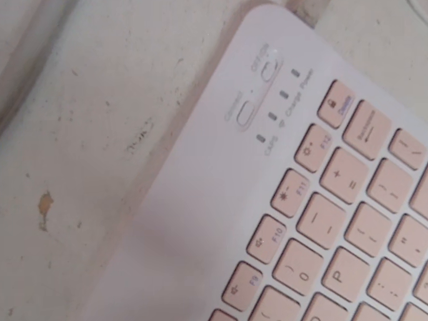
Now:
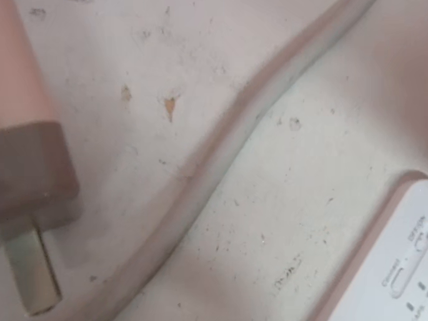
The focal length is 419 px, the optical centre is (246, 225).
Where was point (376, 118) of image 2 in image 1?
out of view
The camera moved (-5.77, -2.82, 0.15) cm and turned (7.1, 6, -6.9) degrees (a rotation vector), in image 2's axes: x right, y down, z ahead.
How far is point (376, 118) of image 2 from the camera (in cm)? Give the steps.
Match in image 1: out of view, so can't triangulate
Depth ≈ 14.4 cm
